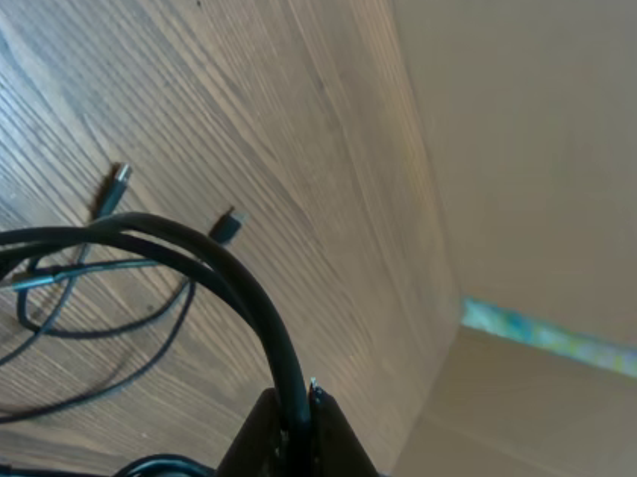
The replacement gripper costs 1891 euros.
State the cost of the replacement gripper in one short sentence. The replacement gripper costs 1891 euros.
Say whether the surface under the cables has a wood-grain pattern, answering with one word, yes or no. Yes
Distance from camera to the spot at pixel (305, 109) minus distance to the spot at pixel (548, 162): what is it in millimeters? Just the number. -152
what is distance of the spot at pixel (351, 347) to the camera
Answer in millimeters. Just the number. 673
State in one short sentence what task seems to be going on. The gripper seems to be handling or sorting cables on a wooden surface.
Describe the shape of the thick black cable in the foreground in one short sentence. It is long and round, bending over in a smooth arch.
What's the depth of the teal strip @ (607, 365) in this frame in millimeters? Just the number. 903
